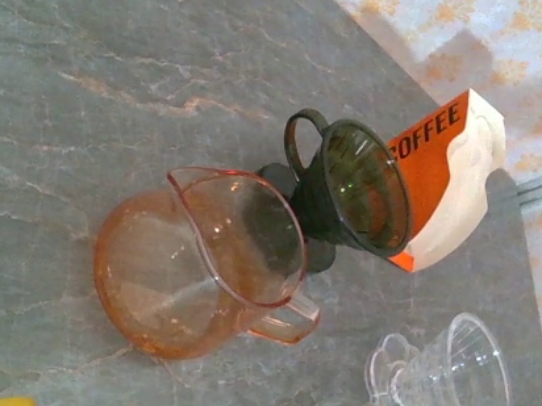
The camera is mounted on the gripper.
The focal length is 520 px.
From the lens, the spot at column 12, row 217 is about 272 millimetres away.
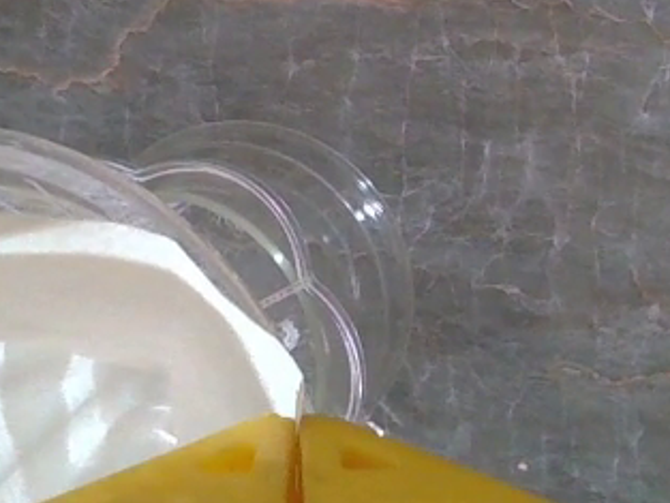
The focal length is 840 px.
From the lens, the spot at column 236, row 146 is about 276 millimetres away.
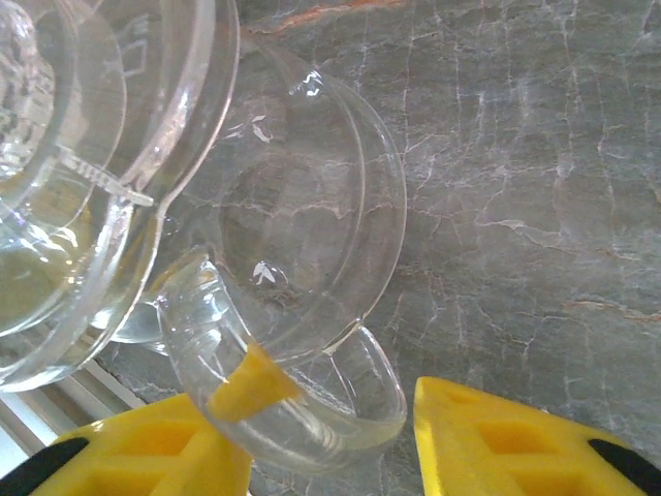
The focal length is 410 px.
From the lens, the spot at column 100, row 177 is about 64 millimetres away.
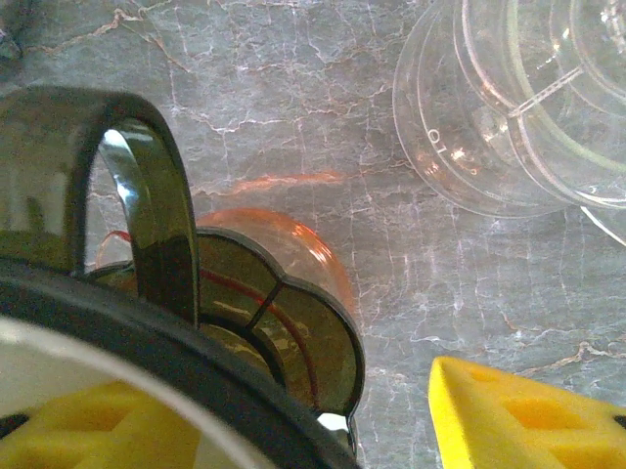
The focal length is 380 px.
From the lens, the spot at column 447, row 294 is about 196 millimetres away.
